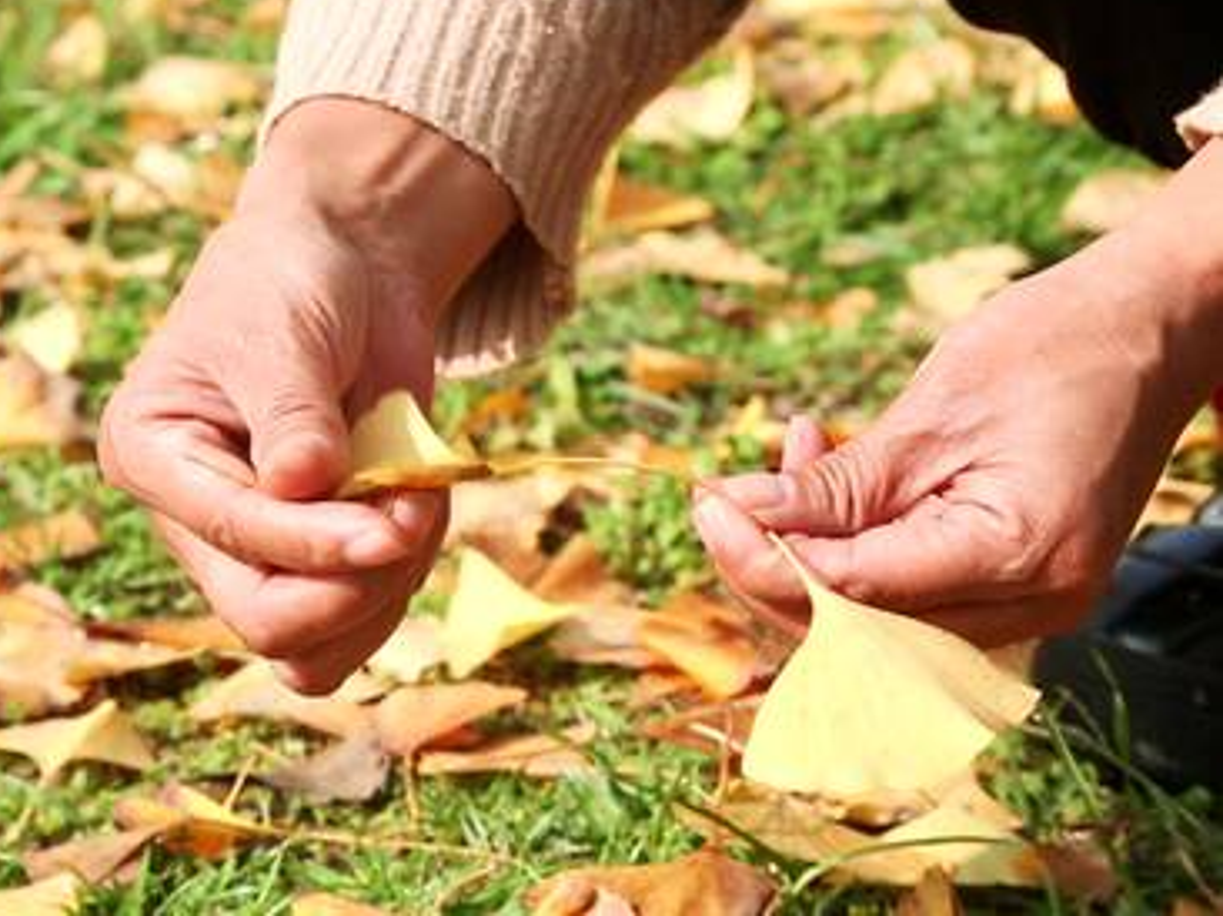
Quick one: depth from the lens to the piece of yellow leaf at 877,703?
0.983 meters
